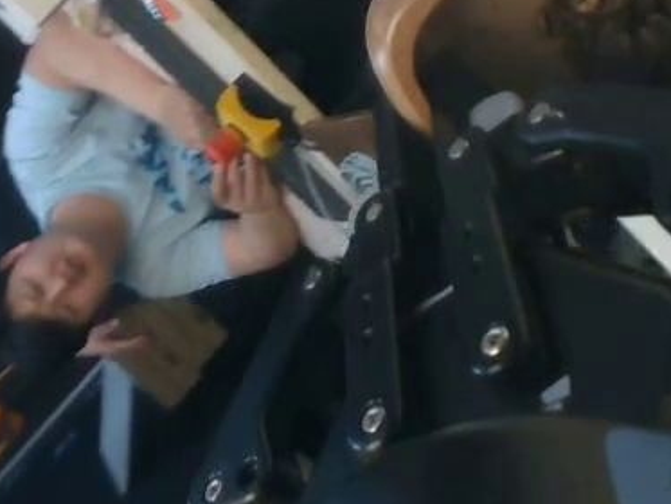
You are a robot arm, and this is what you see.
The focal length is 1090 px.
camera-to-spot at [139, 371] distance: 281 cm.
the spot at [71, 387]–the spot at [143, 96] distance: 256 cm.
farther-by the spot at [94, 368] vs the spot at [108, 398]: 79 cm.
depth at the spot at [18, 407]: 270 cm.
